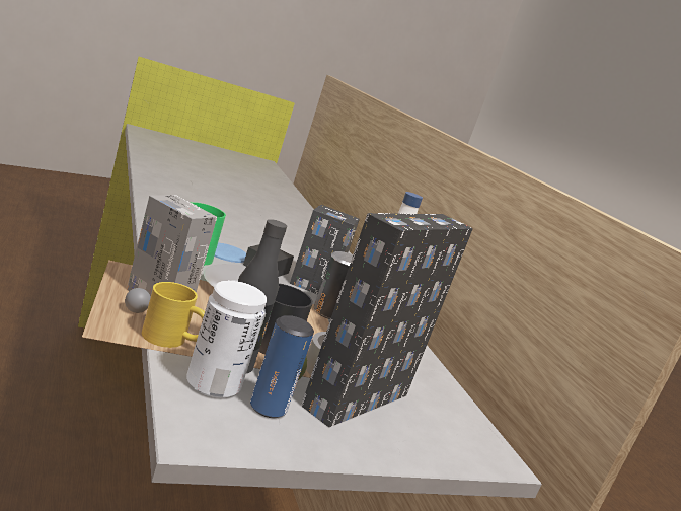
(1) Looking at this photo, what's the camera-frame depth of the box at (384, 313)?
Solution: Around 897 millimeters
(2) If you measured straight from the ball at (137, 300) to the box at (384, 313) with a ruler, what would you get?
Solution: Around 401 millimeters
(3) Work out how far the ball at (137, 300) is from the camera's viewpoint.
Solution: Around 1034 millimeters
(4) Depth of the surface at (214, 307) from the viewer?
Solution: Around 865 millimeters
